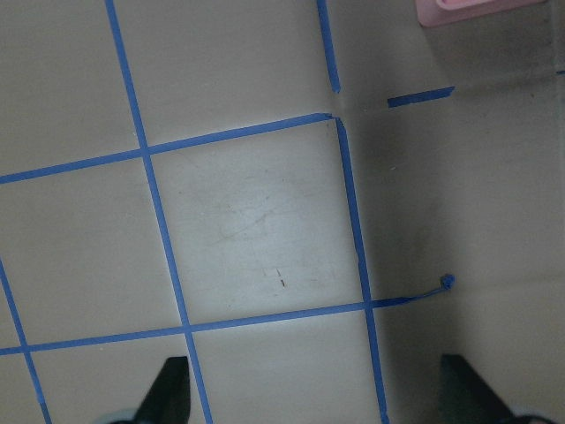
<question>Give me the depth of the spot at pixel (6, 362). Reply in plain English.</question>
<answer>The spot at pixel (6, 362) has a depth from the camera of 57.6 cm.</answer>
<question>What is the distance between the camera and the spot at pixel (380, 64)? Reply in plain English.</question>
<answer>The spot at pixel (380, 64) is at a depth of 45.5 cm.</answer>
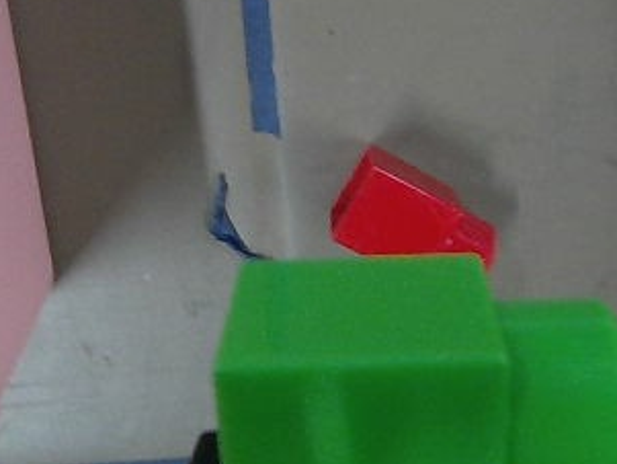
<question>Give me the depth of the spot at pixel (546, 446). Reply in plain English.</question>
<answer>The spot at pixel (546, 446) has a depth from the camera of 13.3 cm.</answer>
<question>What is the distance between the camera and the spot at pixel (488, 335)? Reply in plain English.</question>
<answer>The spot at pixel (488, 335) is at a depth of 12.9 cm.</answer>
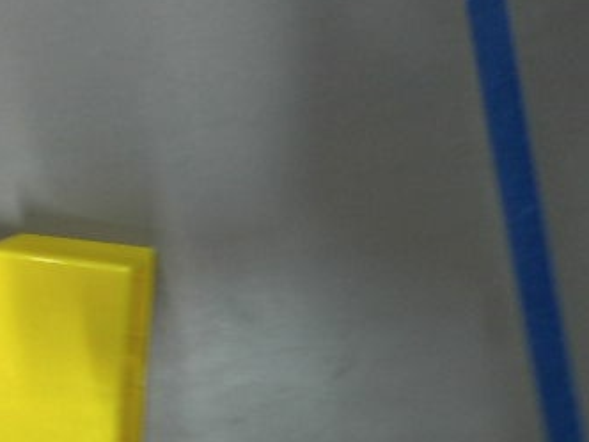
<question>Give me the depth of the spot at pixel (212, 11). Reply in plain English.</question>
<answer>The spot at pixel (212, 11) has a depth from the camera of 21.2 cm.</answer>
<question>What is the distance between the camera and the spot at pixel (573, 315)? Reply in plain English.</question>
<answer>The spot at pixel (573, 315) is at a depth of 22.3 cm.</answer>
